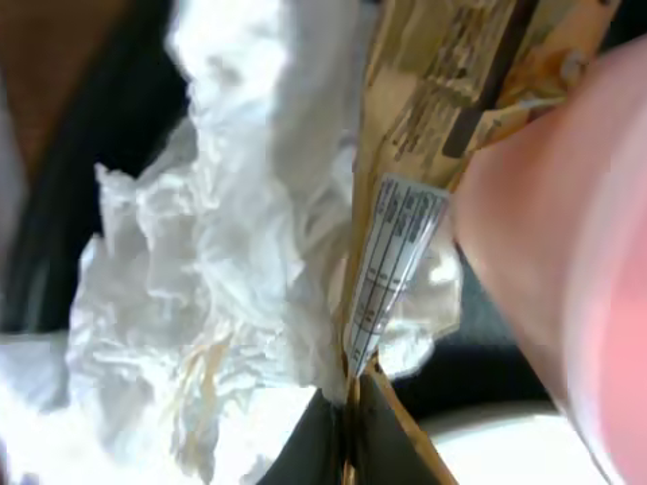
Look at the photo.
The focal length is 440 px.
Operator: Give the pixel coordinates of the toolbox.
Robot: no toolbox in view
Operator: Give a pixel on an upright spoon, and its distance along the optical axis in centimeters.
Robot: upright spoon not visible
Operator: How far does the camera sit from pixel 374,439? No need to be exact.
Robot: around 7 cm
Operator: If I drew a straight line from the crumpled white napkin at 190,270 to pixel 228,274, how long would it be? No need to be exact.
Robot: around 1 cm
